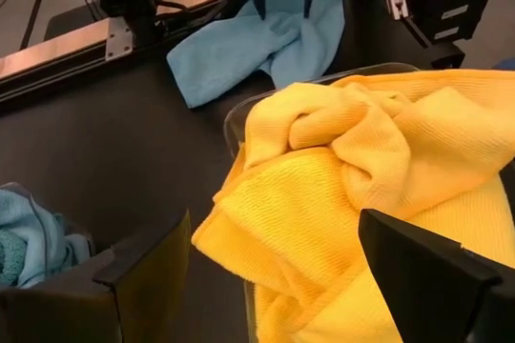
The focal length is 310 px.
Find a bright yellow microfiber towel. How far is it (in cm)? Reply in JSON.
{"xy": [391, 143], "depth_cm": 14.9}
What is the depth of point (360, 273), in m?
0.158
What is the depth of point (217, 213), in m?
0.215
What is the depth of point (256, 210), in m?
0.178
